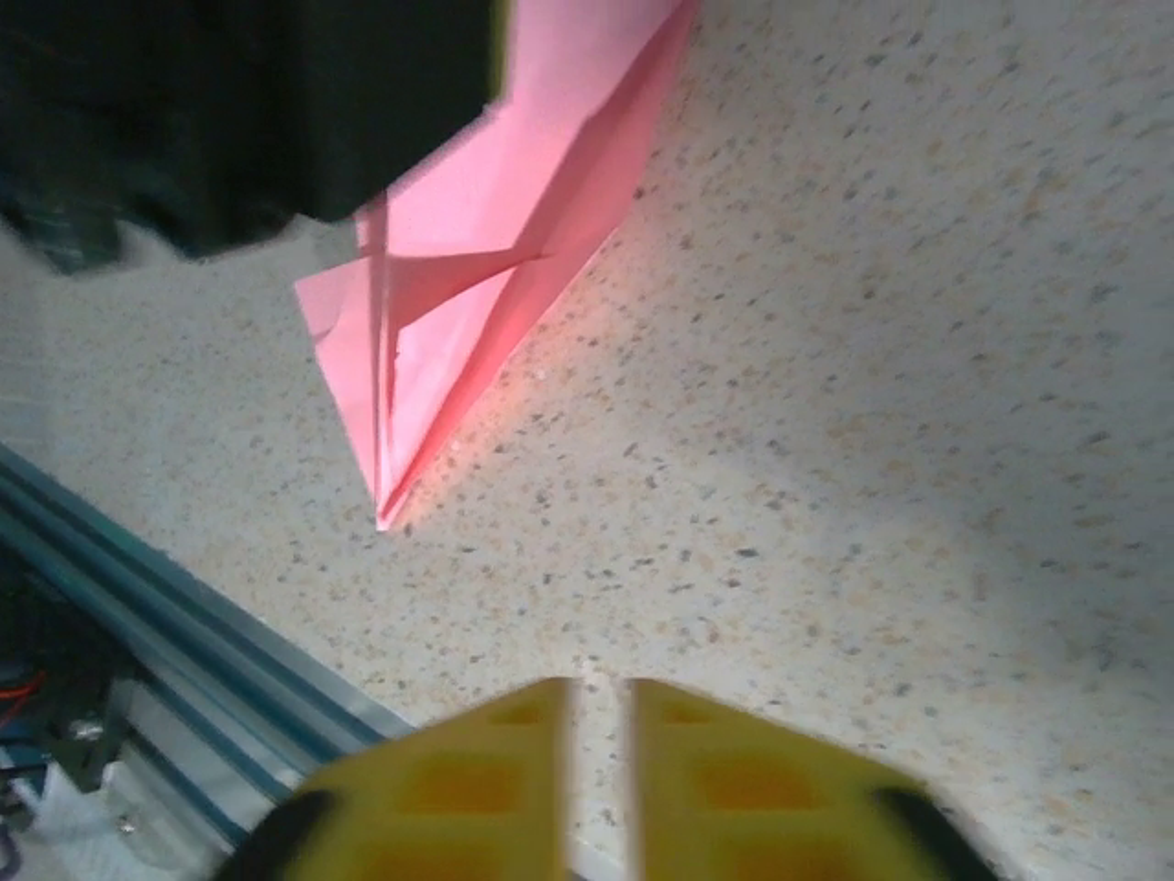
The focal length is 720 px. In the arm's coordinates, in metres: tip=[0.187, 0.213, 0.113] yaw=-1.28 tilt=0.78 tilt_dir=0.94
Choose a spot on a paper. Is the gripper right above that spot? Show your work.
Paper: pixel (474, 243)
Spot straight below the gripper: (810, 632)
Gap right in the image ≈ -0.107 m
Gap up in the image ≈ 0.127 m
Image right, in the arm's axes = (cos(yaw), sin(yaw)) = (cos(-1.28), sin(-1.28)) = (0.287, -0.958)
Image up, in the arm's axes = (-sin(yaw), cos(yaw)) = (0.958, 0.287)
Move = gap right · image right + gap up · image up = -0.107 · (0.287, -0.958) + 0.127 · (0.958, 0.287) = (0.091, 0.139) m
Target = tip + move = (0.187, 0.213) + (0.091, 0.139) = (0.278, 0.352) m
Length of the move = √(0.091² + 0.139²) = 0.166 m
Lined up (within 0.02 m)? 0.166 ≥ 0.02, so no
